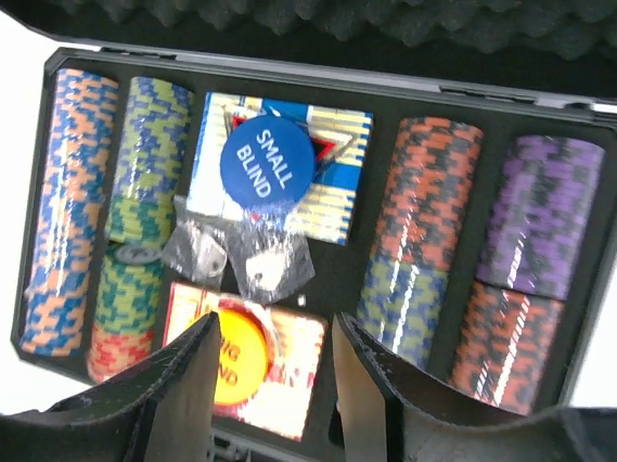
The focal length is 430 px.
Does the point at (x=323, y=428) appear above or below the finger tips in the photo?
Below.
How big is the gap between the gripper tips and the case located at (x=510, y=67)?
~15.3cm.
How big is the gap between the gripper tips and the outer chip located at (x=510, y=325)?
~11.1cm.
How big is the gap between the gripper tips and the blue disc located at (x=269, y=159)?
~9.1cm.
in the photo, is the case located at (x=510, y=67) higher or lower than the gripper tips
Higher.
